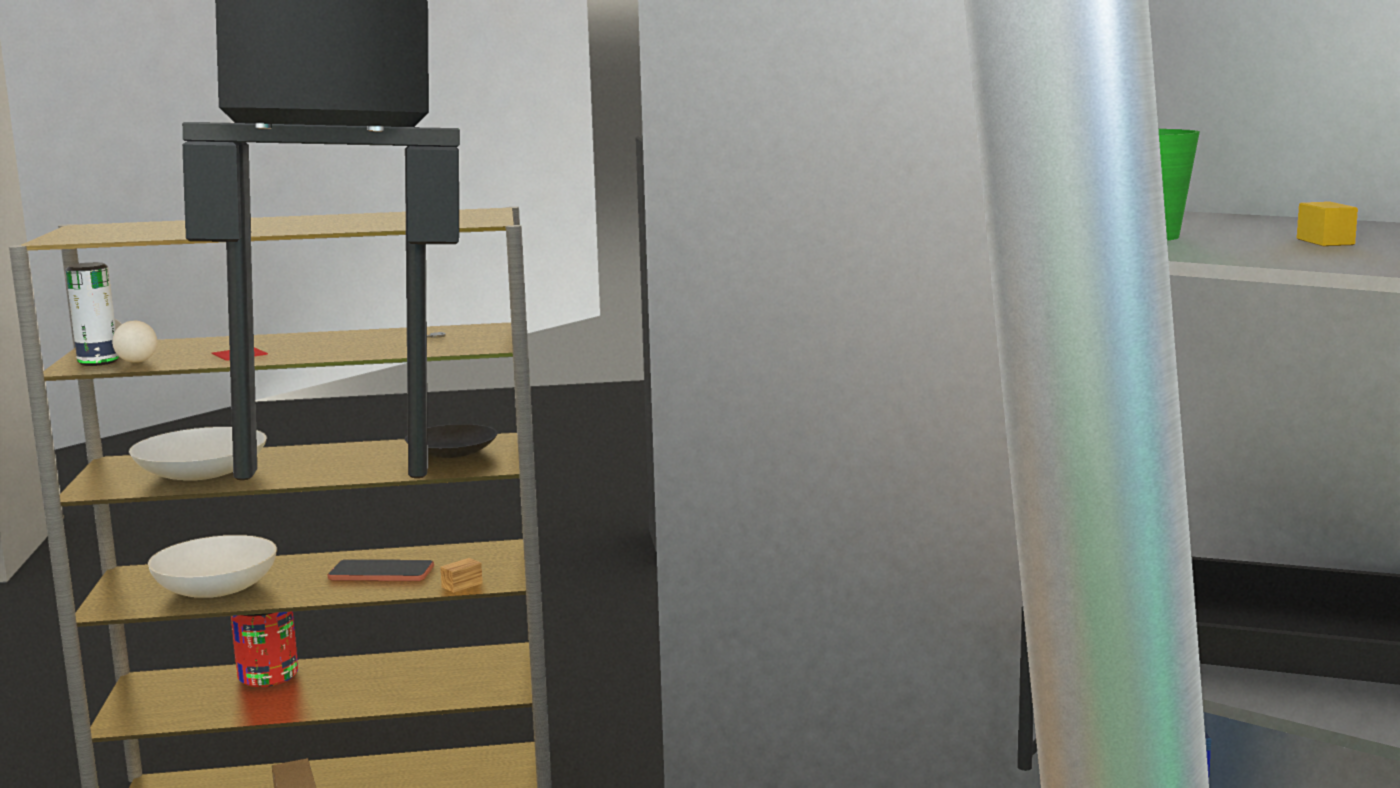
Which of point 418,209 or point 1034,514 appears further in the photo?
point 418,209

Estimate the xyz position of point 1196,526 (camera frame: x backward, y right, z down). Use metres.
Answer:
(-1.332, 0.444, 0.118)

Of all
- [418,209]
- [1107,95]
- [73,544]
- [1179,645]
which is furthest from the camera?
[73,544]

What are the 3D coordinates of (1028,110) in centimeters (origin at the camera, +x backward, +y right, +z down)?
(-33.7, 7.4, -6.4)

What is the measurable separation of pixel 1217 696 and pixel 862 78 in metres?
0.52

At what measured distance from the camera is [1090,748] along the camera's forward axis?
0.36 m

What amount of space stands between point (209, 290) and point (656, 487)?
359.9 centimetres

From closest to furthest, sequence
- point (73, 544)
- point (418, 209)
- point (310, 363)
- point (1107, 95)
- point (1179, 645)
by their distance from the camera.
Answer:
1. point (1107, 95)
2. point (1179, 645)
3. point (418, 209)
4. point (310, 363)
5. point (73, 544)

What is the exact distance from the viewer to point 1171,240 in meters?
1.11

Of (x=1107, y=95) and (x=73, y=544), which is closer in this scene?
(x=1107, y=95)

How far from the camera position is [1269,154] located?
1229 millimetres

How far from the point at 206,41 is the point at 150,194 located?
0.50 m

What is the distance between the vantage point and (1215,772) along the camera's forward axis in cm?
136.9

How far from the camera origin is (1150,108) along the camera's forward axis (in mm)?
342

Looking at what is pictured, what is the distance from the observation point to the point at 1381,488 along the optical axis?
4.031ft

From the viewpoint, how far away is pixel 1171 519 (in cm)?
35.4

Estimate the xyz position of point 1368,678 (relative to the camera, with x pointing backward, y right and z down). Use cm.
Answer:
(-109.0, 48.9, 20.8)

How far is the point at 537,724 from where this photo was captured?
84.41 inches

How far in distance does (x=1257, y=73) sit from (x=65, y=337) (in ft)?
12.35

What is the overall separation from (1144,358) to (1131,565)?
1.94 inches

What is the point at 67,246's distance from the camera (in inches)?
75.40

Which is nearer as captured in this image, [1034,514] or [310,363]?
[1034,514]

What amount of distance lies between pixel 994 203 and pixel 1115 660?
113mm
